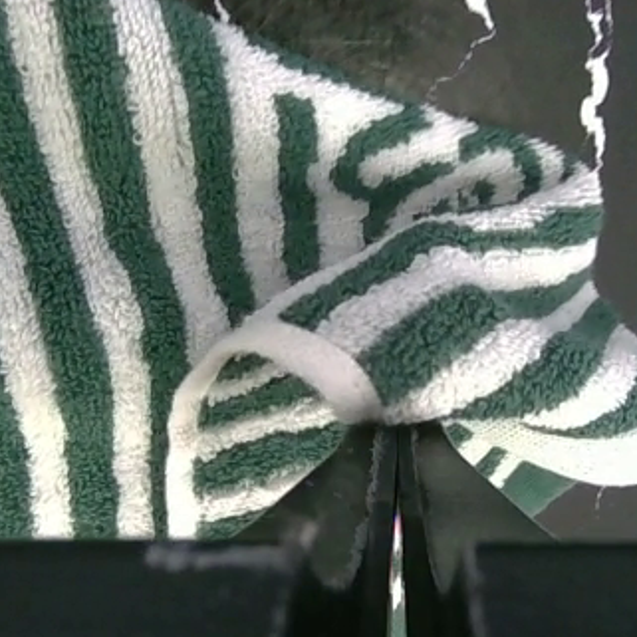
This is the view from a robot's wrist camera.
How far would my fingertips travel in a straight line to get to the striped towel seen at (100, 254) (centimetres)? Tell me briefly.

The striped towel lies roughly 6.1cm from the fingertips.

